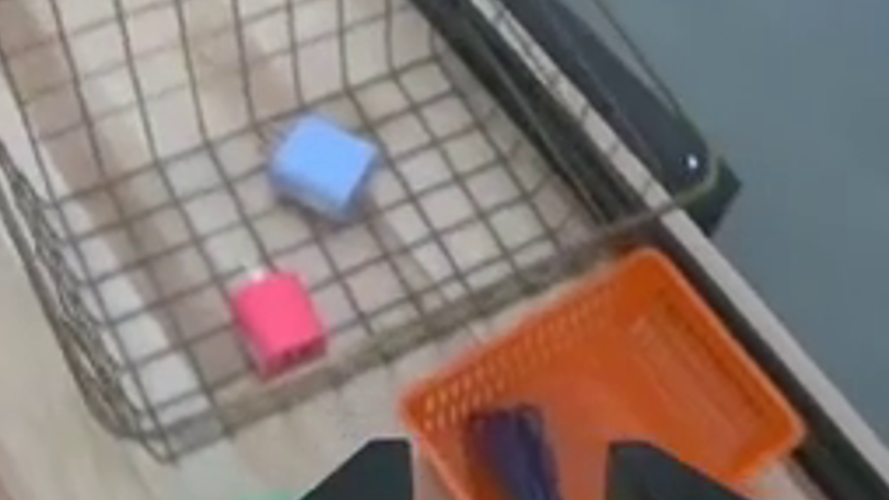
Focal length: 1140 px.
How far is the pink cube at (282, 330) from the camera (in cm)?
54.6
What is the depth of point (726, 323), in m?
0.58
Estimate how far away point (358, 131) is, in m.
0.63
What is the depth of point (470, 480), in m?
0.53
